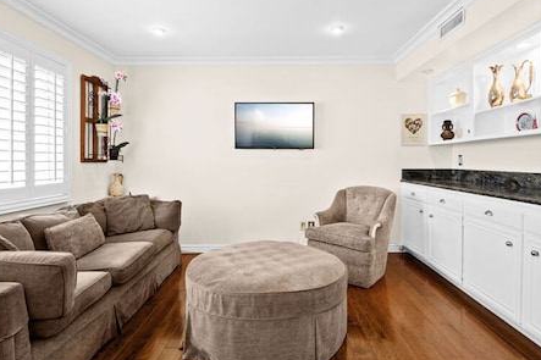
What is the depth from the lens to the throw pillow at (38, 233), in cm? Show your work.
Edges: (21, 219), (69, 219)
True size across the line of sight: about 37.2 cm
Size in the image = 69 - 21 = 48 px
Focal length: about 340 px
Depth = focal length * true size / size in the image = 340 * 37.2 / 48 = 263.5 cm
